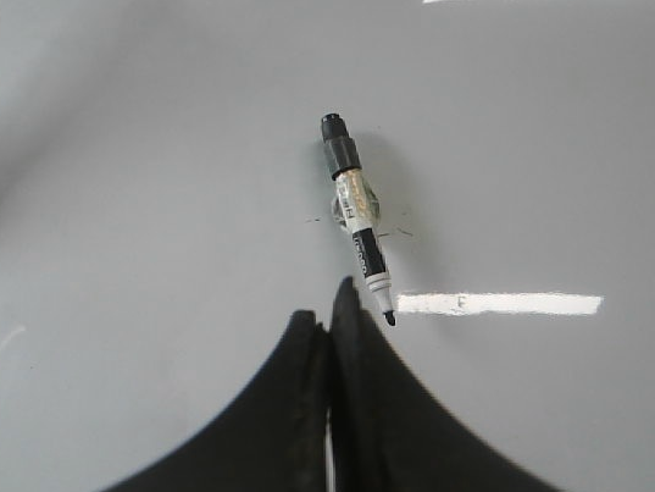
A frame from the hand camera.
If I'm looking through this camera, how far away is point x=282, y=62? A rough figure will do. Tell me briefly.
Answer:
Looks like 406 mm.
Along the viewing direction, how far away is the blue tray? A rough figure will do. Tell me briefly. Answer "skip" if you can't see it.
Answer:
skip
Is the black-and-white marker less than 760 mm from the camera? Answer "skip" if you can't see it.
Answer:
yep
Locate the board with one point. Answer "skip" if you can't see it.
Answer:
x=126, y=194
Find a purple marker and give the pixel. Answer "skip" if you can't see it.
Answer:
skip
